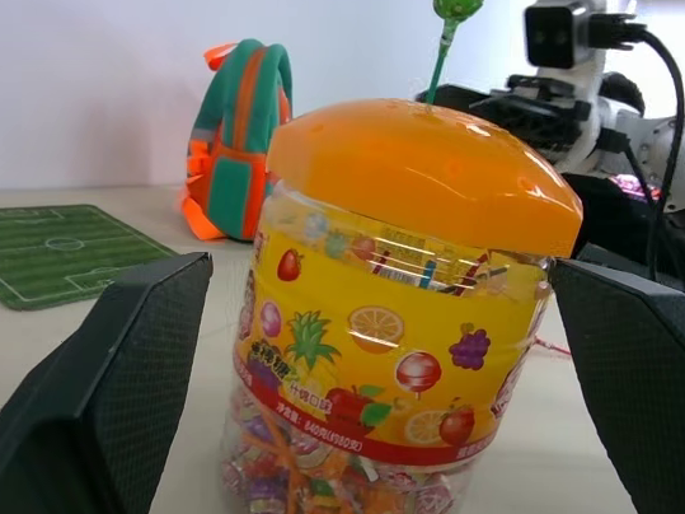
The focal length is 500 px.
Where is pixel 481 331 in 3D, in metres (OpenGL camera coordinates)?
(0.046, -0.025, -0.169)

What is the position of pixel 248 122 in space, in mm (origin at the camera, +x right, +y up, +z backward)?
(-107, 153, -569)

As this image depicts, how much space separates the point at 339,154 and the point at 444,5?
0.138 meters

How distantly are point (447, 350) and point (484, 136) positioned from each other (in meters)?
0.074

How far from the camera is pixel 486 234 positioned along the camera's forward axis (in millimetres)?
156

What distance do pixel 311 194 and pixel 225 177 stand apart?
0.430 meters

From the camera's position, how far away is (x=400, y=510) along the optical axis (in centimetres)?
20.1

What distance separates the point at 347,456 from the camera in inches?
7.35

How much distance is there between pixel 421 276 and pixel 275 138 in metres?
0.081

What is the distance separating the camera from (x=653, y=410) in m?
0.070

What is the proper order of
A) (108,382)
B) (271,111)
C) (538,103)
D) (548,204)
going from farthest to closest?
1. (271,111)
2. (538,103)
3. (548,204)
4. (108,382)

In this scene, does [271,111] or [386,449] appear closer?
[386,449]

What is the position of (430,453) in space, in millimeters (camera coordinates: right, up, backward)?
(32, -72, -186)

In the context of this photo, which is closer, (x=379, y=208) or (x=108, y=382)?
(x=108, y=382)

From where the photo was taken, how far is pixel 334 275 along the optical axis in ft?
0.556

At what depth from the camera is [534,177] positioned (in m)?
0.161

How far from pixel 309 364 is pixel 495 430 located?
0.084 meters

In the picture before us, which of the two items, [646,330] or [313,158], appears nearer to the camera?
[646,330]

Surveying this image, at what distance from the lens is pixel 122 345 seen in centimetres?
6.4

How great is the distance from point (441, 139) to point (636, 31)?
22.5 centimetres

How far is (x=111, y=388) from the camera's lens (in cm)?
6.1

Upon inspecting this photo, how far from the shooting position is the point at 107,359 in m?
0.062

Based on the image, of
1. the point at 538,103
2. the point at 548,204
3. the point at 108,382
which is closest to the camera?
the point at 108,382
